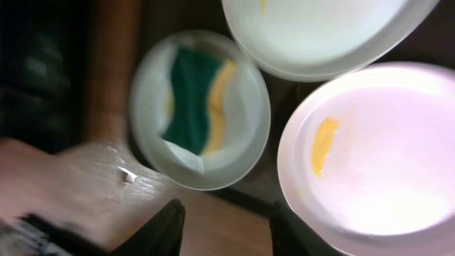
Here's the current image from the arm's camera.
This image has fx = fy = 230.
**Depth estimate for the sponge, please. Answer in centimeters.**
Roughly 28.0 centimeters.

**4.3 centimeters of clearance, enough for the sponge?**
No.

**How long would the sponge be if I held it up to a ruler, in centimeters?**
Roughly 12.5 centimeters.

